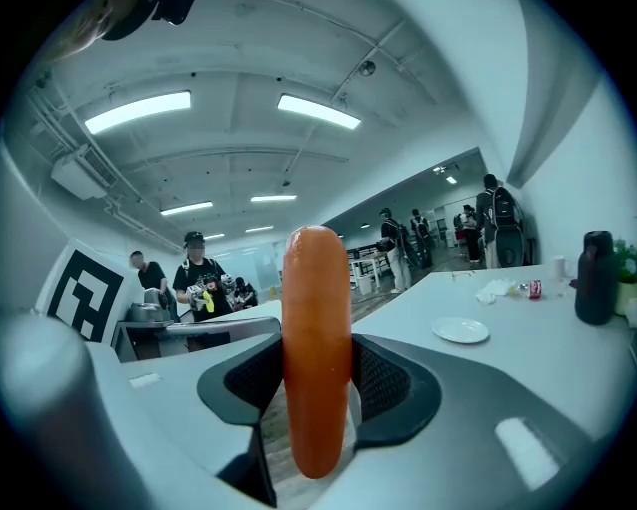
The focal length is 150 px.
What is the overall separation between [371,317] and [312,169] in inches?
165.78

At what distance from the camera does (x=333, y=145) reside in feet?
9.526

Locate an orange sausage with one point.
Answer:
(316, 358)

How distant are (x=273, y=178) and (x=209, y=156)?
183.6 centimetres

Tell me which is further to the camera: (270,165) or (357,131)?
(270,165)

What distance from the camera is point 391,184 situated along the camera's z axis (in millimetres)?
2727

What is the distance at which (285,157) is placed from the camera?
123.77 inches

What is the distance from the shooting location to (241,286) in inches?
129.79

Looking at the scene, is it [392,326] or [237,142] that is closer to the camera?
[392,326]

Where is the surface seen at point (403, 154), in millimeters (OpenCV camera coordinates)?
(1614, -1917, 2350)

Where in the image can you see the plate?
[462,328]

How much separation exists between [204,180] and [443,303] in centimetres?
455.5

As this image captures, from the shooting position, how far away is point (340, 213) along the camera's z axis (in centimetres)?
417.0

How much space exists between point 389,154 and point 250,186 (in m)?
3.666

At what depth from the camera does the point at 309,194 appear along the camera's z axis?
17.249 feet

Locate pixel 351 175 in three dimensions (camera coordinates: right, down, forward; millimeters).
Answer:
(839, -2027, 3550)

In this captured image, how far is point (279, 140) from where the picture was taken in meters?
2.448

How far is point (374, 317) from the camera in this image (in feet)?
1.914
